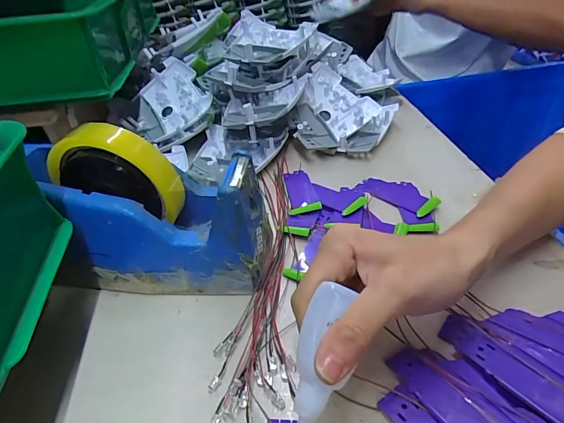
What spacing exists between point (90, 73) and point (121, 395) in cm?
29.0

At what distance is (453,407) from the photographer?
0.658 ft

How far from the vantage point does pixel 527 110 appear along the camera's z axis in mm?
744

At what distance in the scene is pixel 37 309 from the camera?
0.192 m

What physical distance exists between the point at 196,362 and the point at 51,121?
0.278m

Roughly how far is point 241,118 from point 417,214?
22.3 cm

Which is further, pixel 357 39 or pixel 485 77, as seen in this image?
pixel 357 39

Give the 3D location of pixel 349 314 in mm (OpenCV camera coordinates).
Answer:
(34, 51, 179)

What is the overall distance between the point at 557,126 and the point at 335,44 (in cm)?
57.2

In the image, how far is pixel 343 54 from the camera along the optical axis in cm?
48.3

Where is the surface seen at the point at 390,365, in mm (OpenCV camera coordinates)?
(68, 97, 227)

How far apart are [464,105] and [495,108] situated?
0.233ft

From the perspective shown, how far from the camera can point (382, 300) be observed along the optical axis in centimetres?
17.8

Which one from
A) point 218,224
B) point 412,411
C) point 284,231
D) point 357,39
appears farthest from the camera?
point 357,39

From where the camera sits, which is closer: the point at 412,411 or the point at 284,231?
the point at 412,411

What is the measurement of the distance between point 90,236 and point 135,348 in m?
0.086

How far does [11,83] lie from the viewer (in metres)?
0.353

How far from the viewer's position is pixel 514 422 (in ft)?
0.620

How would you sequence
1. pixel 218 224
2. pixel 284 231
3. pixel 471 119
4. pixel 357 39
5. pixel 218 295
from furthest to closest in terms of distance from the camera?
pixel 357 39 > pixel 471 119 > pixel 284 231 > pixel 218 295 > pixel 218 224

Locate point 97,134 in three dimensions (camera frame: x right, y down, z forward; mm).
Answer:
(-125, -52, 243)

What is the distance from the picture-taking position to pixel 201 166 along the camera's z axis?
407 millimetres

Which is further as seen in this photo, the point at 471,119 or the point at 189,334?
the point at 471,119

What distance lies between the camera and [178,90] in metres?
0.451
